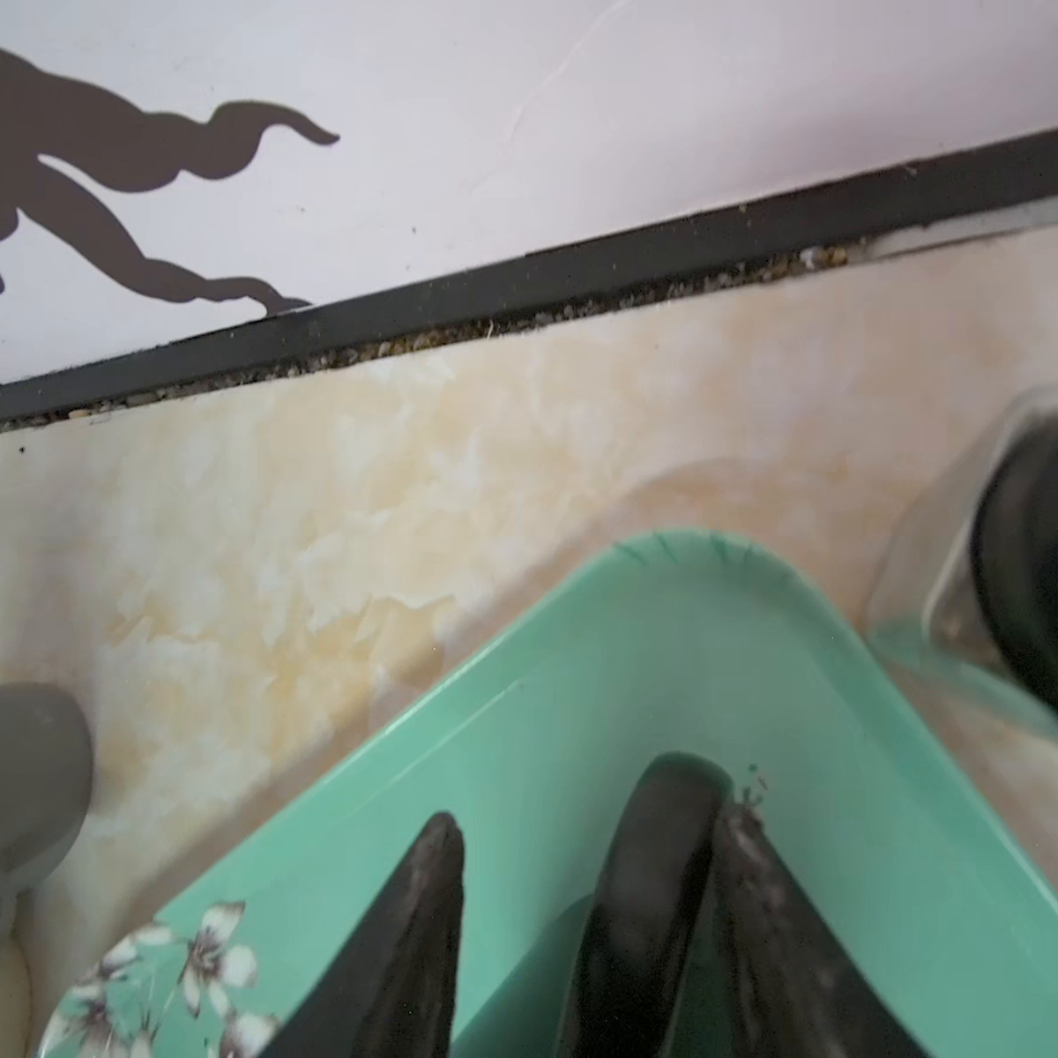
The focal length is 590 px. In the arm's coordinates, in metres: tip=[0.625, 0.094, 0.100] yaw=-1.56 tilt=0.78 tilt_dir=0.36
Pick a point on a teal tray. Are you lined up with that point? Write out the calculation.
Teal tray: at (689, 648)
Going straight down, the gripper lands at: (667, 766)
Error right in the picture ≈ 0.007 m
Error up in the picture ≈ 0.030 m
Picture right, in the arm's axes = (cos(yaw), sin(yaw)) = (cos(-1.56), sin(-1.56)) = (0.011, -1.000)
Picture up, in the arm's axes = (-sin(yaw), cos(yaw)) = (1.000, 0.011)
Move = error right × picture right + error up × picture up = 0.007 × (0.011, -1.000) + 0.030 × (1.000, 0.011) = (0.030, -0.007) m
Target = tip + move = (0.625, 0.094) + (0.030, -0.007) = (0.655, 0.087) m
Distance to move = √(0.030² + (-0.007)²) = 0.031 m
Lined up (within 0.02 m)? 0.031 ≥ 0.02, so no
